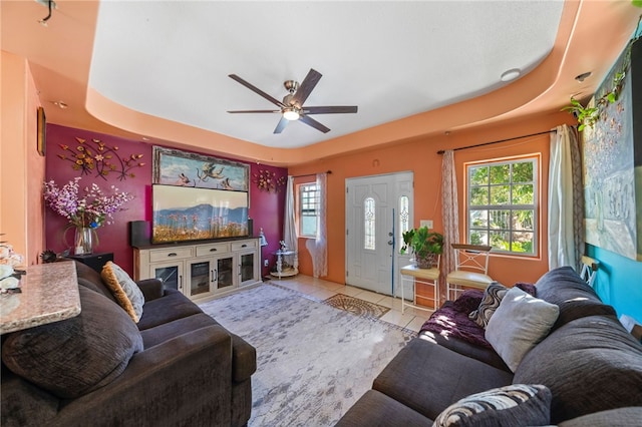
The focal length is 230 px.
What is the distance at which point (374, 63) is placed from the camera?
210cm

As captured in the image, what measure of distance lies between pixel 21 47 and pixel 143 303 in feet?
6.94

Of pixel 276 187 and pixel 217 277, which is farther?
pixel 276 187

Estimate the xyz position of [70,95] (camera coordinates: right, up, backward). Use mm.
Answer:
(-2314, 1090, -2170)

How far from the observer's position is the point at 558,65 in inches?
71.1

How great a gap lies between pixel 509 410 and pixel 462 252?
2784 millimetres

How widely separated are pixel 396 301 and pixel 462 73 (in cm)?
307

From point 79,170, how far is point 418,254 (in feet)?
15.0

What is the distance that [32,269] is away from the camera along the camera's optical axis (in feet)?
4.59

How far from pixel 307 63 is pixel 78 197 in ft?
10.8

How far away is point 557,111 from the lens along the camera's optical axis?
2.52m

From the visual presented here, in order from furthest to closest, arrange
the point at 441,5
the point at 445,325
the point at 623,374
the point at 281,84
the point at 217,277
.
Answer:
the point at 217,277 → the point at 281,84 → the point at 445,325 → the point at 441,5 → the point at 623,374

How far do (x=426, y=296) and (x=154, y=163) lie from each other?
456 cm

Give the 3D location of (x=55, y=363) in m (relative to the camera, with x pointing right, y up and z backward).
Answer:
(-1.01, -0.57, -0.89)

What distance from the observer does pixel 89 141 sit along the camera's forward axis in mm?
3062

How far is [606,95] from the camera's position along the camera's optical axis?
1644 mm

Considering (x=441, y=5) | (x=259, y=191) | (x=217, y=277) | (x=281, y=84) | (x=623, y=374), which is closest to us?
(x=623, y=374)

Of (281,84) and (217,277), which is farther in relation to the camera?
(217,277)

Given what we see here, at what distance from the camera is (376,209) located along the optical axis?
408cm

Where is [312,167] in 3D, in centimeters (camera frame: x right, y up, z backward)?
(-18, 98, -504)

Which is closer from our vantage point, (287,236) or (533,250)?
(533,250)

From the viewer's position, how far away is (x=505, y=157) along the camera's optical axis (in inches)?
115

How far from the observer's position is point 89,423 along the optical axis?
949mm
